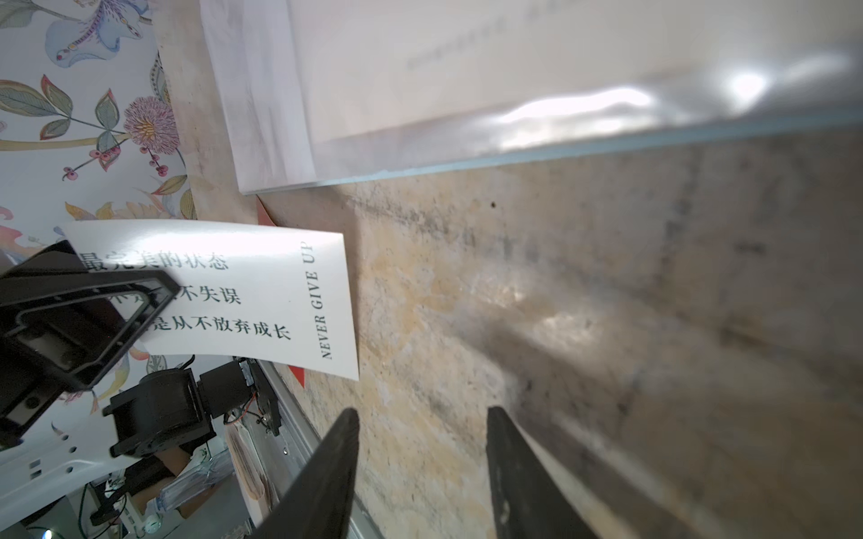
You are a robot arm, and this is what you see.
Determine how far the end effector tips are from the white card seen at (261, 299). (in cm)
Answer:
11.6
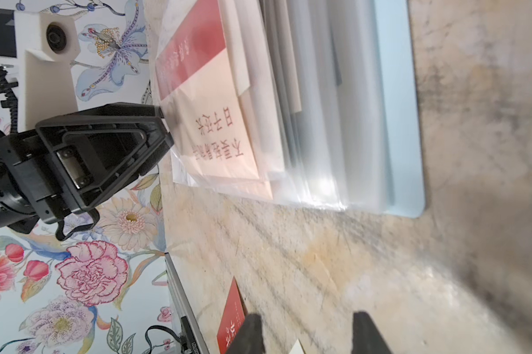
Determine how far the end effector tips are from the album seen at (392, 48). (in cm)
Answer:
9.4
